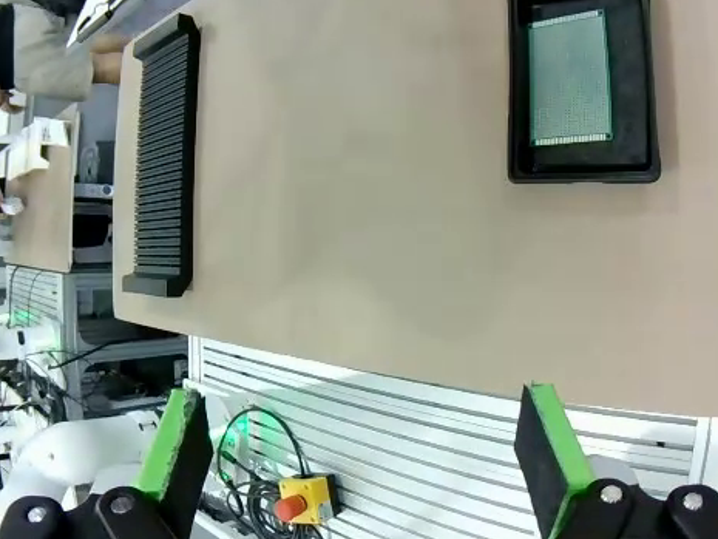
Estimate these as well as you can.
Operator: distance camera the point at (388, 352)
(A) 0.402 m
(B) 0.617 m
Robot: (B)
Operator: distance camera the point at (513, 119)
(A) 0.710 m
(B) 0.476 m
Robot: (B)
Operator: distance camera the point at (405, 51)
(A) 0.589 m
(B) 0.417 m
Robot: (A)
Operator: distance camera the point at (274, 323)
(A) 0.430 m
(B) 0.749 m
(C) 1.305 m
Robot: (B)
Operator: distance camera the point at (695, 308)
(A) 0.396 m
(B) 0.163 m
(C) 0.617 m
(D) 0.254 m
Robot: (A)
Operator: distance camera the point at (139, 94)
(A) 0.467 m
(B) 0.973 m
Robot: (B)
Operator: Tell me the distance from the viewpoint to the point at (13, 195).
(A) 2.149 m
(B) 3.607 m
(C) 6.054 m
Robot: (A)
